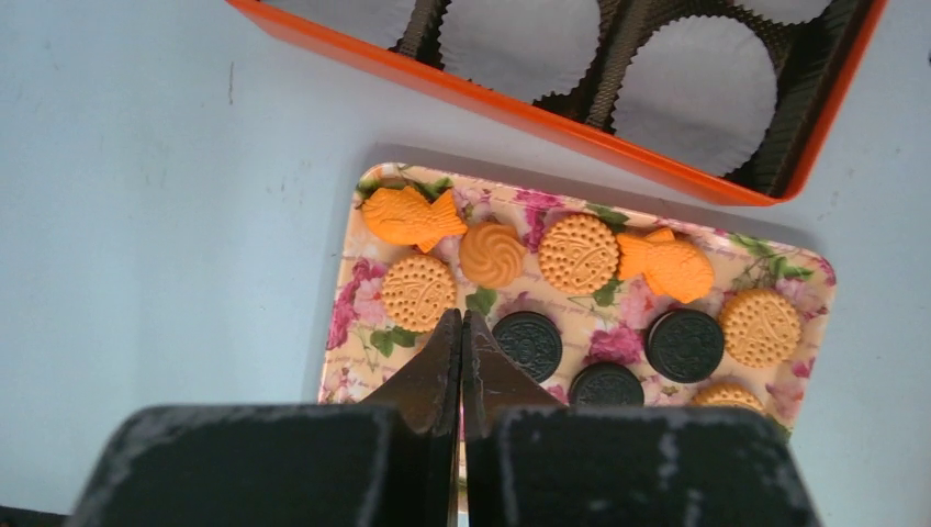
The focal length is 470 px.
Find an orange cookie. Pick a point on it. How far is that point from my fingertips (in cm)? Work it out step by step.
Where the fingertips would meet: pixel (462, 321), depth ≈ 14.9 cm
Orange cookie: pixel (576, 246), depth ≈ 28.6 cm
Forward = object depth - fingertip depth = 28.6 - 14.9 = 13.7 cm
Right of the fingertips ≈ 6.8 cm
Down from the fingertips ≈ -2.9 cm
Straight-line distance = sqrt(forward^2 + right^2 + down^2) = sqrt(13.7^2 + 6.8^2 + (-2.9)^2) = 15.6 cm
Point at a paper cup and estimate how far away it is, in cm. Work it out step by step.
Location: (696, 96)
Edge pixels: (632, 61), (772, 116)
Size in the image = sqrt((772 - 632)^2 + (116 - 61)^2) = 150 px
Actual size ≈ 8.6 cm
Distance from the camera = focal length * actual size / size in the image = 470 * 8.6 / 150 = 26.9 cm
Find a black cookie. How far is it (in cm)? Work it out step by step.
Location: (525, 332)
Edge pixels: (507, 316), (557, 366)
Size in the image = sqrt((557 - 507)^2 + (366 - 316)^2) = 71 px
Actual size ≈ 4.4 cm
Distance from the camera = focal length * actual size / size in the image = 470 * 4.4 / 71 = 29.1 cm
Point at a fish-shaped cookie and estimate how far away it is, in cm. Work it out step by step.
Location: (408, 222)
Edge pixels: (363, 215), (463, 223)
Size in the image = sqrt((463 - 363)^2 + (223 - 215)^2) = 100 px
Actual size ≈ 6.1 cm
Distance from the camera = focal length * actual size / size in the image = 470 * 6.1 / 100 = 28.7 cm
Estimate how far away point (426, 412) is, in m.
0.07
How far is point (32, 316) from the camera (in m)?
0.32
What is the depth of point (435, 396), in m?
0.08
